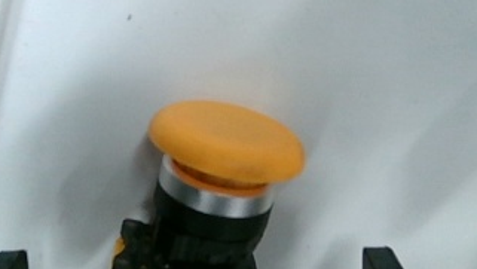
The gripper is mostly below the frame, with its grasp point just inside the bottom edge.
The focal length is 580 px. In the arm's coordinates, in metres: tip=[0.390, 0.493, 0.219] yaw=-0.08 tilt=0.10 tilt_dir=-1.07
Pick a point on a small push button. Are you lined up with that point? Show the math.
Small push button: at (201, 248)
Going straight down, the gripper lands at: (195, 212)
Offset right in the image ≈ 0.002 m
Offset up in the image ≈ -0.014 m
Image right, in the arm's axes = (cos(yaw), sin(yaw)) = (cos(-0.08), sin(-0.08)) = (0.997, -0.080)
Image up, in the arm's axes = (-sin(yaw), cos(yaw)) = (0.080, 0.997)
Move = offset right × image right + offset up × image up = 0.002 × (0.997, -0.080) + (-0.014) × (0.080, 0.997) = (0.001, -0.014) m
New position = tip + move = (0.390, 0.493) + (0.001, -0.014) = (0.391, 0.479) m
Distance to move = √(0.001² + (-0.014)²) = 0.014 m
Lined up (within 0.02 m)? 0.014 < 0.02, so yes
